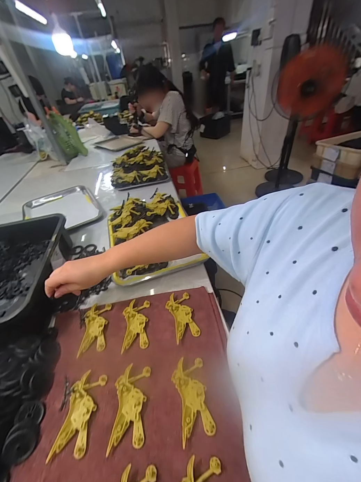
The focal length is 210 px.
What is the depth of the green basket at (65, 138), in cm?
128.1
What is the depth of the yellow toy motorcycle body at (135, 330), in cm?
41.9
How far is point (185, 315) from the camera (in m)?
0.42
